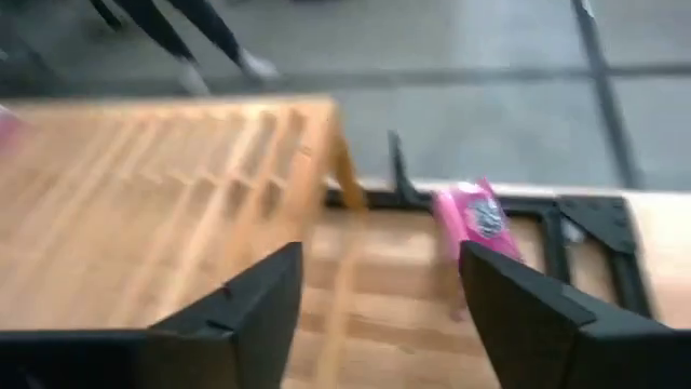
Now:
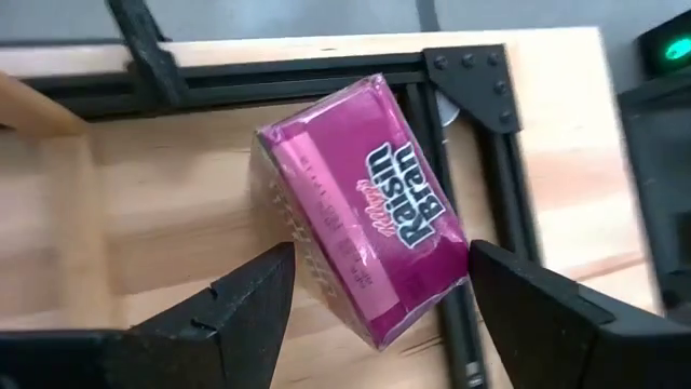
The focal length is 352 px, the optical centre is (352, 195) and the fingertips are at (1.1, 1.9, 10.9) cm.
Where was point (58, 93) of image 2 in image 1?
[367, 194]
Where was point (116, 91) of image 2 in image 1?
[386, 197]
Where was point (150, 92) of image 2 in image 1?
[400, 198]
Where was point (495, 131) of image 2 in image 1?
[615, 249]
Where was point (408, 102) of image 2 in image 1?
[544, 222]
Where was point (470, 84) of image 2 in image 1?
[595, 218]
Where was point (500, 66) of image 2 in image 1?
[621, 209]
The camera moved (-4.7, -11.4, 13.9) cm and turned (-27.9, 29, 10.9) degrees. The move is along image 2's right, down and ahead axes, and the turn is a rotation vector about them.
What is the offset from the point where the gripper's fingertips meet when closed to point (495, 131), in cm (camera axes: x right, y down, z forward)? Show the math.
Match in image 1: (615, 249)
Lens distortion: small
With the camera's turn undone = (615, 249) rotated by (27.9, -29, -10.9) degrees = (396, 47)
Shift in x = 396 − 495 = -99 px
Pixels from centre = 396 − 352 = 44 px
Depth = (focal length × move right − pixels from centre × move ahead) ÷ shift = (352 × (-4.7) − 44 × 13.9) ÷ (-99) = (-1654.4 − 611.6) ÷ (-99) = -2266 ÷ (-99) = 22.9 cm
Right of the camera = (x − centre x) × depth ÷ focal length = (495 − 352) × 22.9 ÷ 352 = 9.3 cm
Down from the camera = (y − centre y) × depth ÷ focal length = (131 − 195) × 22.9 ÷ 352 = -4.2 cm
Offset = (right, down, depth) − fingertips = (9.3, -4.2, 22.9) − (1.1, 1.9, 10.9) = (8.2, -6.1, 12.0) cm
Would closing now pinch that exact spot? no
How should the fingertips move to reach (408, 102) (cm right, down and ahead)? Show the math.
Match in image 1: (544, 222)
Lens distortion: small
With the camera's turn undone = (544, 222) rotated by (27.9, -29, -10.9) degrees = (341, 27)
Shift in y = 27 − 102 = -75 px
Pixels from centre = 27 − 195 = -168 px
Depth = (focal length × move down − pixels from centre × move ahead) ÷ shift = (352 × (-11.4) − (-168) × 13.9) ÷ (-75) = (-4012.8 − (-2335.2)) ÷ (-75) = -1677.6 ÷ (-75) = 22.4 cm
Right of the camera = (x − centre x) × depth ÷ focal length = (408 − 352) × 22.4 ÷ 352 = 3.6 cm
Down from the camera = (y − centre y) × depth ÷ focal length = (102 − 195) × 22.4 ÷ 352 = -5.9 cm
Offset = (right, down, depth) − fingertips = (3.6, -5.9, 22.4) − (1.1, 1.9, 10.9) = (2.5, -7.8, 11.5) cm
Would closing now pinch that exact spot? no
